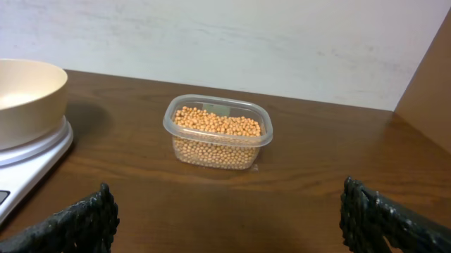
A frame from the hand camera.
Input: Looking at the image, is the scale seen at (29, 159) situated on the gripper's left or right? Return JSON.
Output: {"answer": "left"}
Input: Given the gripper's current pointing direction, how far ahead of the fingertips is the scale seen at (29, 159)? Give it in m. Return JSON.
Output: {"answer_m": 0.166}
